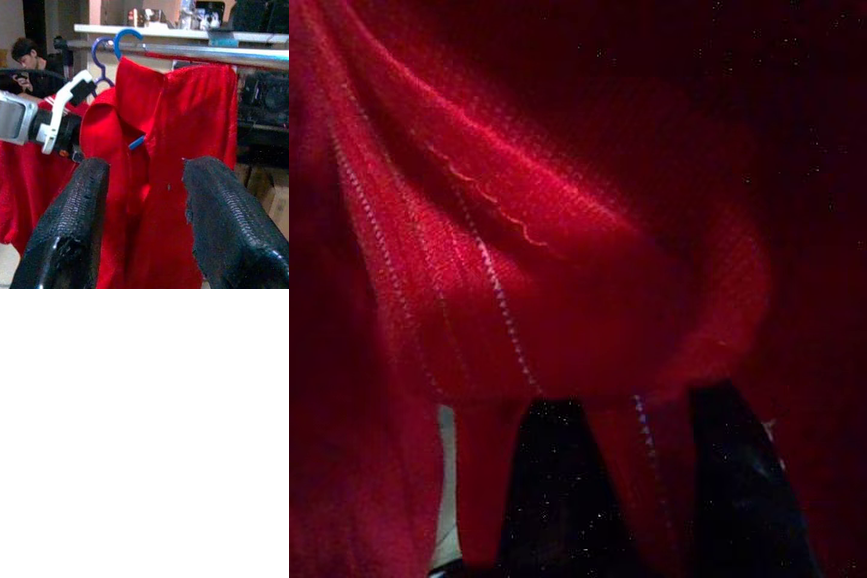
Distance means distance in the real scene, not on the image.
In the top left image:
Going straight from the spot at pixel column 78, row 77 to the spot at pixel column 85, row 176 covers 26.2 centimetres.
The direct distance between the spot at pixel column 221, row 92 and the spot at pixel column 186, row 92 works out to 4.9 centimetres.
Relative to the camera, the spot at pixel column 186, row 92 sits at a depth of 35.1 centimetres.
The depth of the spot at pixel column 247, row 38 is 107.2 centimetres.
